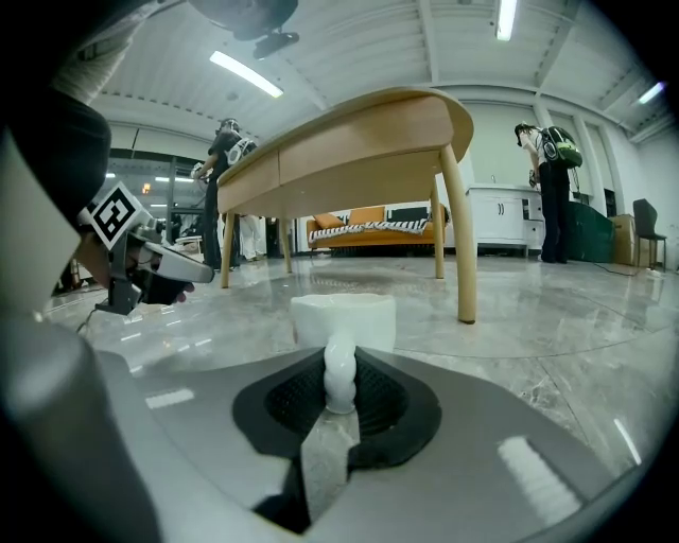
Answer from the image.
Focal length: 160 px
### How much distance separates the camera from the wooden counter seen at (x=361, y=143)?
It's 270 mm away.

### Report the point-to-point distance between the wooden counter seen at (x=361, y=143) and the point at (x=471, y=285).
I get 344 mm.

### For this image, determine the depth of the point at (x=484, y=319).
Around 246 mm.

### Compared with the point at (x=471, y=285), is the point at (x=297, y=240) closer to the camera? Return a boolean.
false

